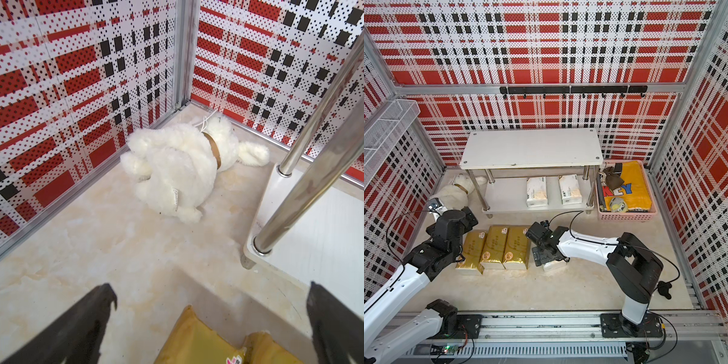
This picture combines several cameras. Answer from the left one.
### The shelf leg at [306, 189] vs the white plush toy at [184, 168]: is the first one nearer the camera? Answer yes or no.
yes

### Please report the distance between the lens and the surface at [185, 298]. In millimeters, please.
approx. 300 mm

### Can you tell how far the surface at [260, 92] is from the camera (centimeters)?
approx. 51.9 cm

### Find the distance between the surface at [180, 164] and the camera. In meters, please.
approx. 0.300 m

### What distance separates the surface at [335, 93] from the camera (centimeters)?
approx. 24.3 cm

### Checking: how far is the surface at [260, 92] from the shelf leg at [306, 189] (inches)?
approx. 16.7 in

